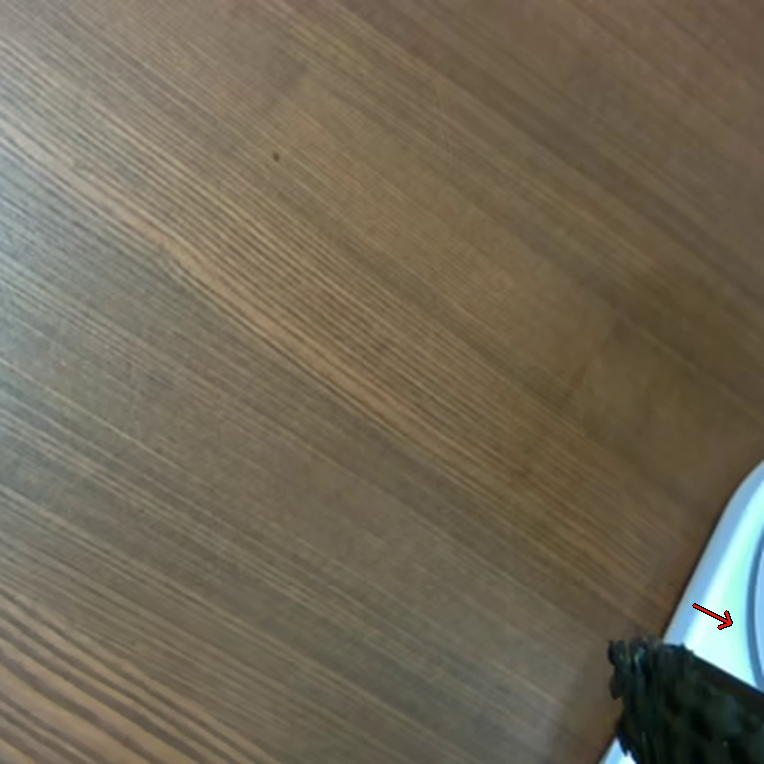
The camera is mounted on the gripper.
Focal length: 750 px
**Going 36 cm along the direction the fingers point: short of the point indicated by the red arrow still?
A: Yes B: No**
B

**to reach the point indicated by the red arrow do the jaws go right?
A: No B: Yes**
B

